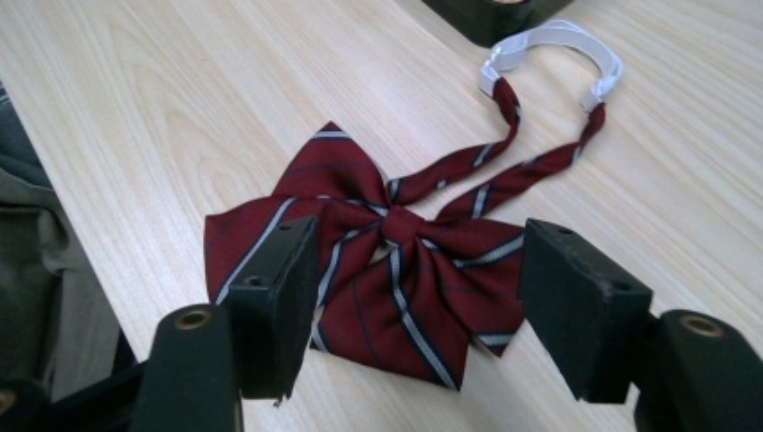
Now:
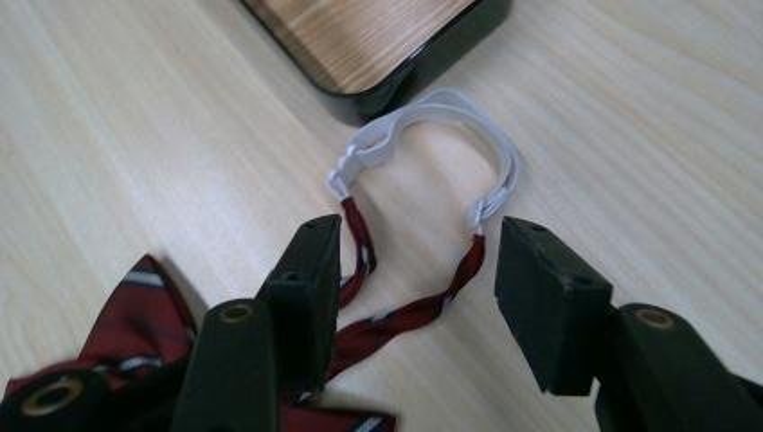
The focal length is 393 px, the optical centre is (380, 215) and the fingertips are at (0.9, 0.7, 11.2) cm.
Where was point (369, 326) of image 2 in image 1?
[521, 169]
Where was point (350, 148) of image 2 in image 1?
[497, 49]
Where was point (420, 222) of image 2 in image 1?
[545, 108]
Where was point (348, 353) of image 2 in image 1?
[504, 190]
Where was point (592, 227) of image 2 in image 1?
[675, 113]
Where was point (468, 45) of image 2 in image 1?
out of view
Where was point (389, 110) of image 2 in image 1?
[521, 31]
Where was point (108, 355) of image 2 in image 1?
[295, 194]
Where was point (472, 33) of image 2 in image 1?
out of view
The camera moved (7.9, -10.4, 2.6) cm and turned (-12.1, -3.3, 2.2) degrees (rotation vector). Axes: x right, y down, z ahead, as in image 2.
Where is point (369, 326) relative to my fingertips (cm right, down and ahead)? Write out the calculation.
Match in image 1: (521, 169)
Lens distortion: small
Without the rotation = (521, 169) rotated by (12.1, 3.3, -2.2) degrees = (552, 73)
Parallax in y = 73 - 326 = -253 px
Pixels from centre = 73 - 215 = -142 px
Depth = (focal length * move down - pixels from centre * move ahead) / parallax = (393 * (-10.4) - (-142) * 2.6) / (-253) = (-4087.2 - (-369.2)) / (-253) = -3718 / (-253) = 14.7 cm
Right of the camera = (x - centre x) * depth / focal length = (369 - 380) * 14.7 / 393 = -0.4 cm
Down from the camera = (y - centre y) * depth / focal length = (326 - 215) * 14.7 / 393 = 4.2 cm
From the fingertips = (right, down, depth) - fingertips = (-0.4, 4.2, 14.7) - (0.9, 0.7, 11.2) = (-1.3, 3.5, 3.5) cm
Would the fingertips close on that exact spot? no
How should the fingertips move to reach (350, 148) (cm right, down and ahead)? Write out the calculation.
Match in image 1: (497, 49)
Lens distortion: small
Without the rotation = (497, 49) rotated by (12.1, 3.3, -2.2) degrees = (530, -71)
Parallax in y = -71 - 148 = -219 px
Pixels from centre = -71 - 215 = -286 px
Depth = (focal length * move down - pixels from centre * move ahead) / parallax = (393 * (-10.4) - (-286) * 2.6) / (-219) = (-4087.2 - (-743.6)) / (-219) = -3343.6 / (-219) = 15.3 cm
Right of the camera = (x - centre x) * depth / focal length = (350 - 380) * 15.3 / 393 = -1.2 cm
Down from the camera = (y - centre y) * depth / focal length = (148 - 215) * 15.3 / 393 = -2.6 cm
From the fingertips = (right, down, depth) - fingertips = (-1.2, -2.6, 15.3) - (0.9, 0.7, 11.2) = (-2.1, -3.3, 4.1) cm
Would the fingertips close on that exact spot? no
